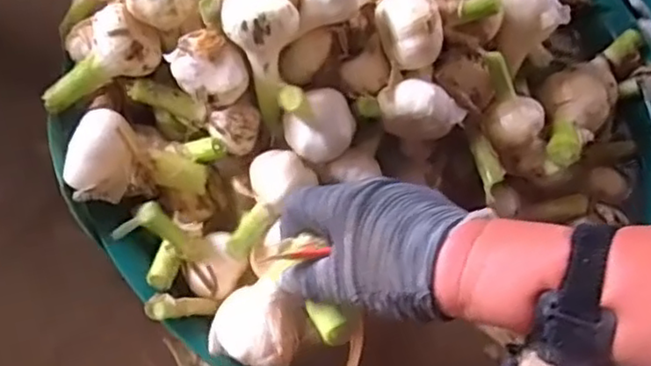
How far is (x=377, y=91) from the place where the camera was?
48.8 centimetres

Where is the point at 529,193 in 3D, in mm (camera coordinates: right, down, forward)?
(170, 9, 564)

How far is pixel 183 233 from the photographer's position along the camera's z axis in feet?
1.48

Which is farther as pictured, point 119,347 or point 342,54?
point 119,347

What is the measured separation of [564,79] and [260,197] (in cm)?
27.3

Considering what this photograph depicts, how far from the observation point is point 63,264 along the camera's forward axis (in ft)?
2.09

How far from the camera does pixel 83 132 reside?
1.458ft

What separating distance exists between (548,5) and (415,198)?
23.3 cm

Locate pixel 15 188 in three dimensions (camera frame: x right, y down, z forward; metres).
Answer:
(-0.305, 0.005, 0.645)

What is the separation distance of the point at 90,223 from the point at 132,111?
0.305ft

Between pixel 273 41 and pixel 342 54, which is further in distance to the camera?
pixel 342 54

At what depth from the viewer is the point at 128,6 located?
1.459 feet

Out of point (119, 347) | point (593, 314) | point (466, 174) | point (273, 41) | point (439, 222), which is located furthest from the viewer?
point (119, 347)

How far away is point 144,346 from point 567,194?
40.0 cm

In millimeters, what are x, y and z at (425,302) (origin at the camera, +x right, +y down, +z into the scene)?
(52, 63, 348)

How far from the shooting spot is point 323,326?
1.348 feet

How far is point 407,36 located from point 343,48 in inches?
2.02

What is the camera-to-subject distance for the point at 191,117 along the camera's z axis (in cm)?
48.2

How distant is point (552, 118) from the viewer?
53.6 cm

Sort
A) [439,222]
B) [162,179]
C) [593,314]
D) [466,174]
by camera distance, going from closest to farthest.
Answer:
[593,314] → [439,222] → [162,179] → [466,174]

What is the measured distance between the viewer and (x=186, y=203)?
1.601ft

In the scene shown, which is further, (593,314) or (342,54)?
(342,54)
